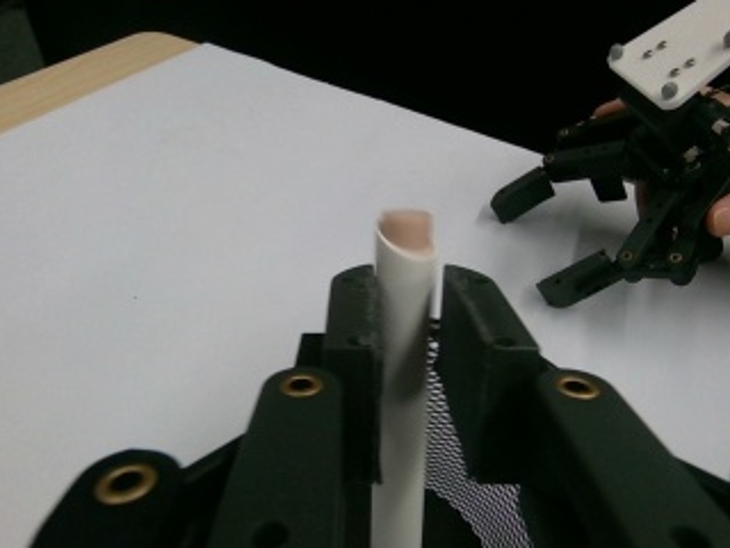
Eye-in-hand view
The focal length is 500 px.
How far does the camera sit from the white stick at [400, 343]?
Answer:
~9.8 centimetres
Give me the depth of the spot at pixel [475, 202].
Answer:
~35.4 centimetres
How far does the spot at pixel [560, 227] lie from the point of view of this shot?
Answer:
~34.7 centimetres
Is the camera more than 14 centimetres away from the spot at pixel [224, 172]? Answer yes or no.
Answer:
Yes
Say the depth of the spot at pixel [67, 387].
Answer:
~21.4 centimetres
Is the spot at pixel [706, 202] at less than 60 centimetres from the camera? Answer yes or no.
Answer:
Yes
